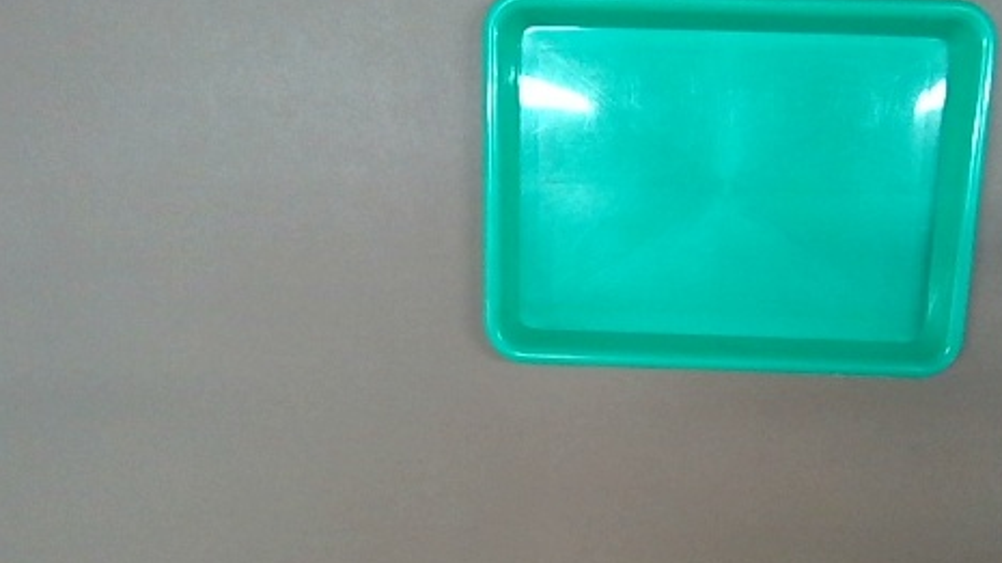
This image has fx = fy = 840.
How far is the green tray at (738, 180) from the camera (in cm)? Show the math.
Physical size ≈ 33.4 cm
Edges: (484, 176), (979, 189)
Size in pixels = √((979 − 484)² + (189 − 176)²) = 495 px
Distance = focal length × physical size ÷ size in pixels = 840 × 33.4 ÷ 495 = 56.7 cm
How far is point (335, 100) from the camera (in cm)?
58.2
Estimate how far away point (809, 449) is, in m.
0.628
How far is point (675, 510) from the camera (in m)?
0.642
